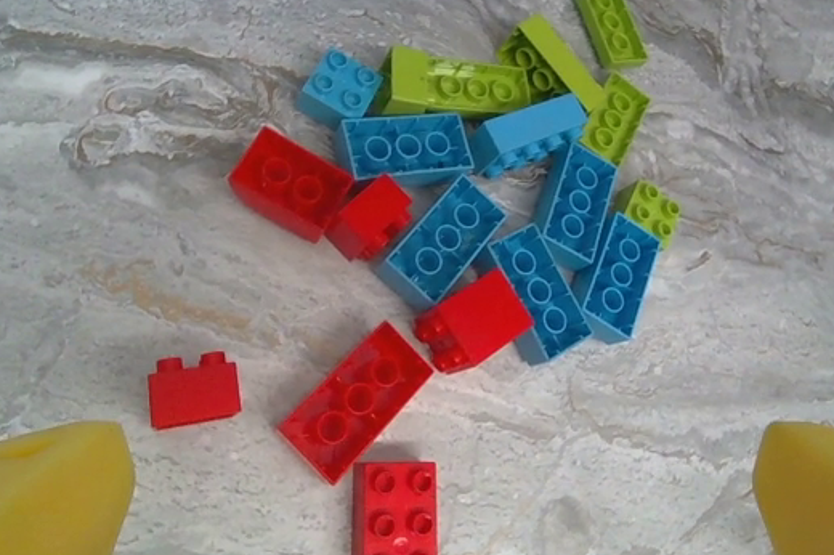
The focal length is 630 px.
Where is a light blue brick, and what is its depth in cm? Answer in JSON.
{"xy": [512, 140], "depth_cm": 32.5}
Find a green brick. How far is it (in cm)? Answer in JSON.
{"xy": [608, 20], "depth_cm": 41.7}
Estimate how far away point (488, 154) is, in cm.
32.8
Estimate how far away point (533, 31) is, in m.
0.36
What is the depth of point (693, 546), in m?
0.32
